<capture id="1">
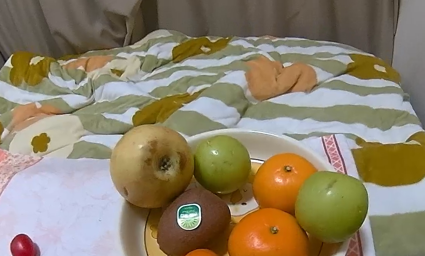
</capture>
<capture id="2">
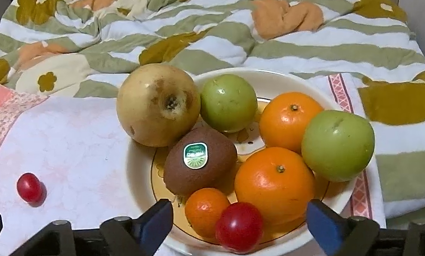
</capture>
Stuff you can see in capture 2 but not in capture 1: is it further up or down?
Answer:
down
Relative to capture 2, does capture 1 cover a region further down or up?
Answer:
up
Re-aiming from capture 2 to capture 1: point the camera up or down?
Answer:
up
